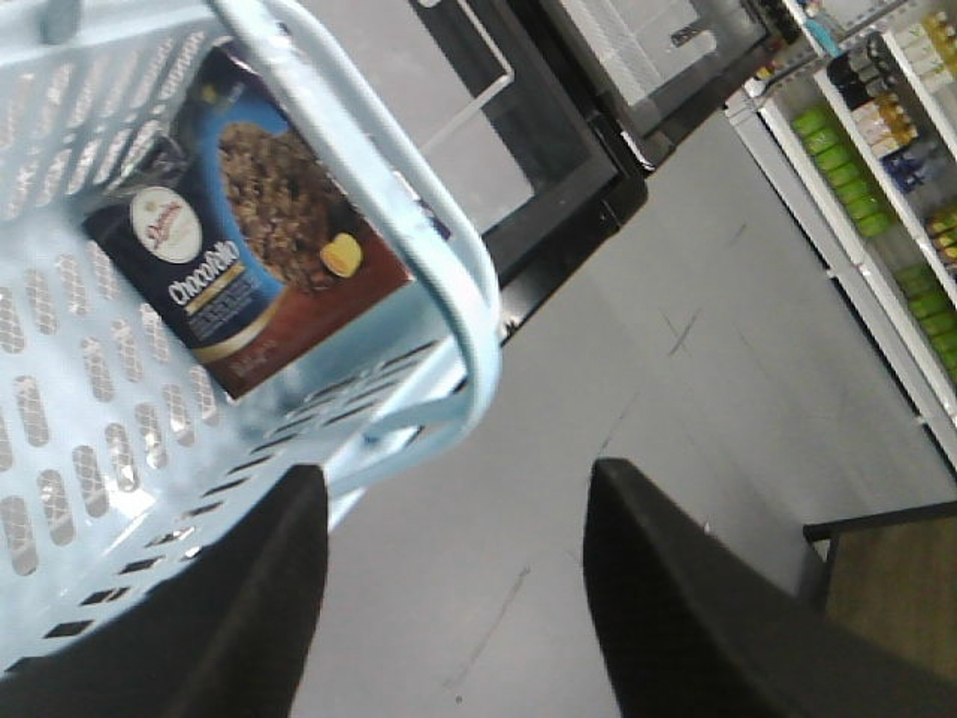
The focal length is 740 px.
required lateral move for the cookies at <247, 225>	Left
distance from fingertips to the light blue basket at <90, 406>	31.3 centimeters
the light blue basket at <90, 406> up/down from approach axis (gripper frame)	Down: 10.2 centimeters
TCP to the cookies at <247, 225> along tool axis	25.9 centimeters
